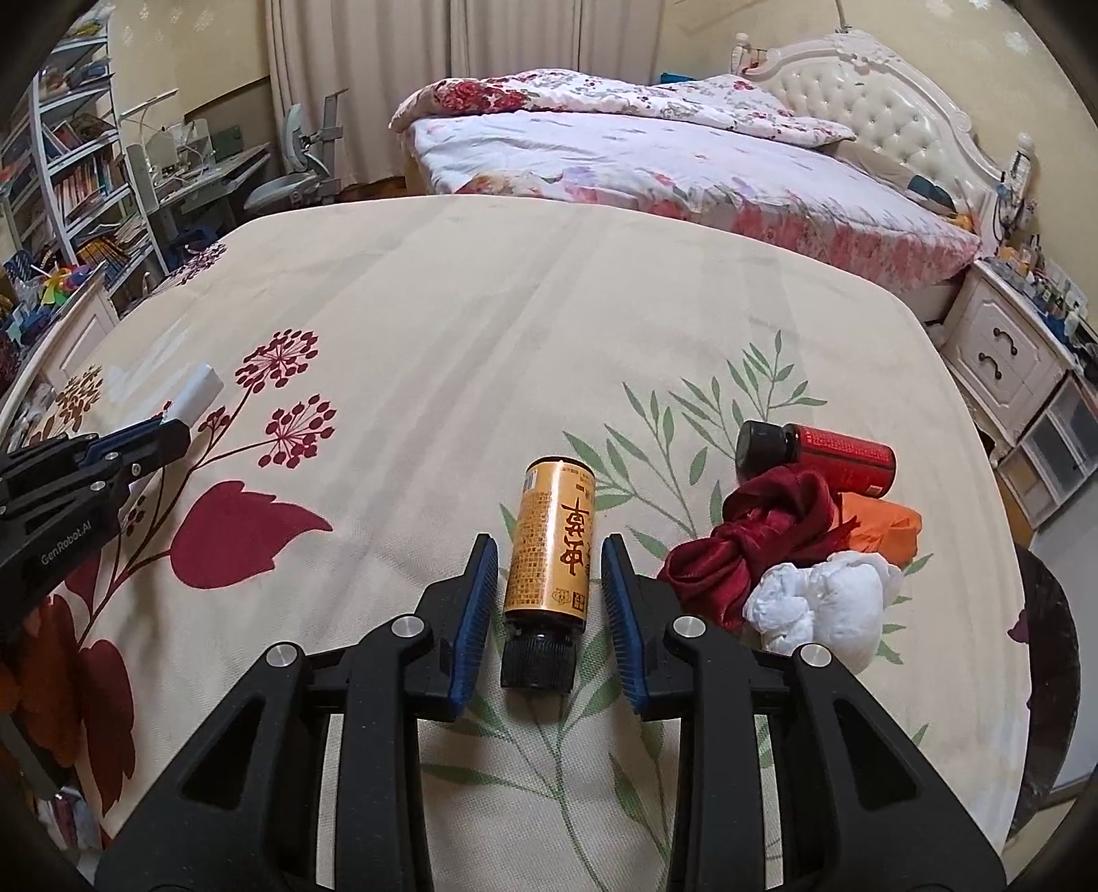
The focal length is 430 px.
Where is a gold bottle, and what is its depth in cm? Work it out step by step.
Position in the image: (553, 508)
Opposite edges: (509, 569), (589, 579)
Span in pixels = √((589 - 509)² + (579 - 569)²) = 81 px
Physical span ≈ 2.1 cm
Distance = focal length × physical span / span in pixels = 430 × 2.1 / 81 = 11.1 cm
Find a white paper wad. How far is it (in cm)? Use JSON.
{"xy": [824, 604], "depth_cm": 9.1}
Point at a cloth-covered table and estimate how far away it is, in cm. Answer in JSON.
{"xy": [522, 309], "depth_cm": 22.5}
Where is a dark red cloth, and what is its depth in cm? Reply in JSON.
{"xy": [762, 529], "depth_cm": 11.9}
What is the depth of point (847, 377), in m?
0.20
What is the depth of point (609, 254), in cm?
26.9
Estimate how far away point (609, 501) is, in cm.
14.9
